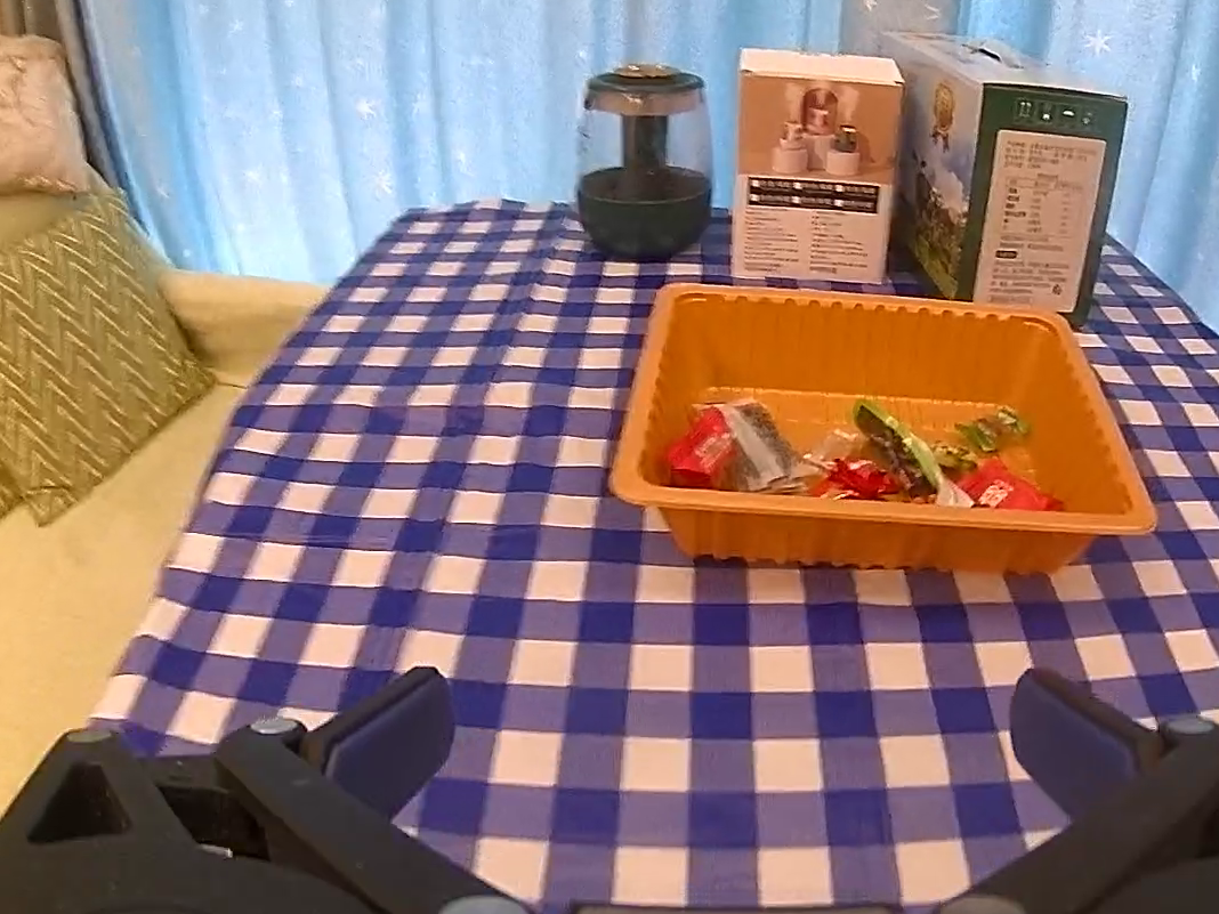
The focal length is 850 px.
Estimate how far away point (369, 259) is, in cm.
75.6
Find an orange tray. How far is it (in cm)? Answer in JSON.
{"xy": [938, 366], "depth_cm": 56.5}
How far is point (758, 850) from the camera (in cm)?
32.0
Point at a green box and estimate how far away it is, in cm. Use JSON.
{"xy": [1008, 155], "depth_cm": 58.8}
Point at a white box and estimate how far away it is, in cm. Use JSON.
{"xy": [817, 120], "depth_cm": 65.3}
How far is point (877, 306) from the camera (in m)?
0.548
